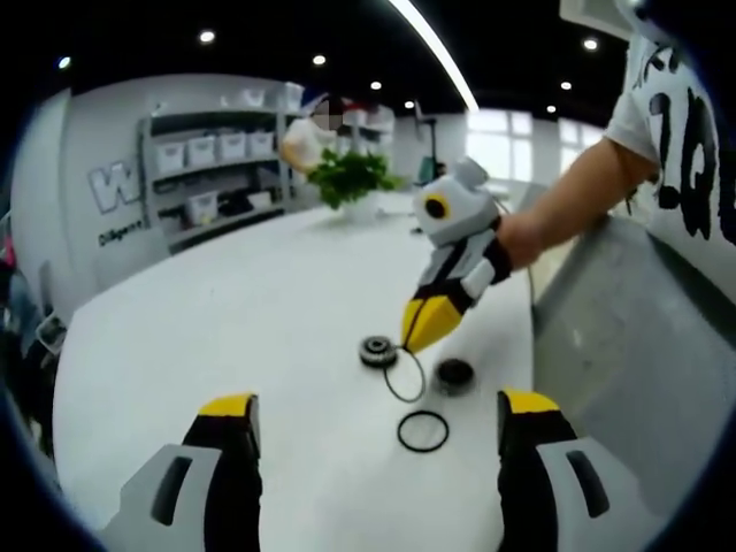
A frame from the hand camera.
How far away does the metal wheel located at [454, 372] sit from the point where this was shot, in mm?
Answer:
220 millimetres
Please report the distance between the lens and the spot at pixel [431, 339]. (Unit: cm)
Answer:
18.5 centimetres
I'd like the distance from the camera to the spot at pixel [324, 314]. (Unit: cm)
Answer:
36.1 centimetres
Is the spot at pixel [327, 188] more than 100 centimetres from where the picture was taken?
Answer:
no
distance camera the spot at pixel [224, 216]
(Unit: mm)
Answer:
2052 millimetres
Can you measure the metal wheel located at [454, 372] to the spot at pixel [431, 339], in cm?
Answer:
6.5 centimetres
